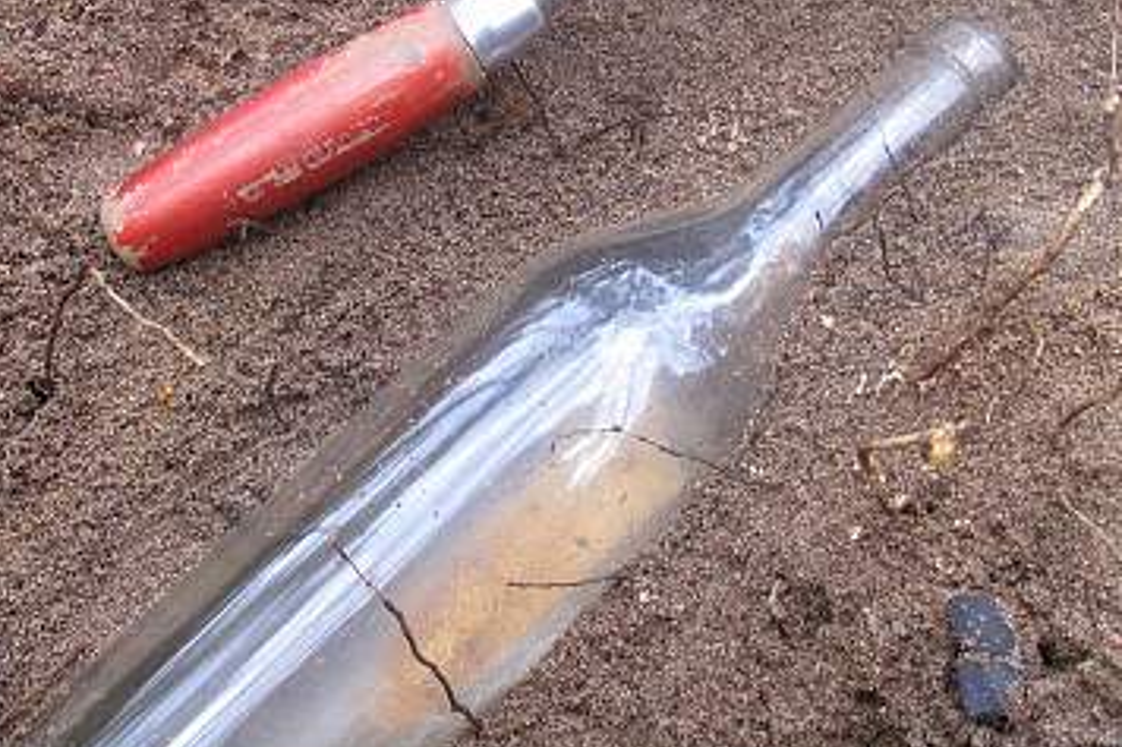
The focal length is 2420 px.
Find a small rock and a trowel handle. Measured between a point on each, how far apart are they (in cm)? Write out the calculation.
Small rock: pixel (984, 657), depth ≈ 52.6 cm
Trowel handle: pixel (310, 127), depth ≈ 56.7 cm
Offset across the image ≈ 19.1 cm
Depth offset = 56.7 - 52.6 = 4.1 cm
Total distance = √(offset across the image² + depth offset²) = √(19.1² + 4.1²) = 19.5 cm
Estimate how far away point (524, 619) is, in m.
0.559
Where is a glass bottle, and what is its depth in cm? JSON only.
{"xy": [411, 572], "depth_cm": 57.2}
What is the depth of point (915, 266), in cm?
58.6
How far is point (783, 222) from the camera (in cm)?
59.2
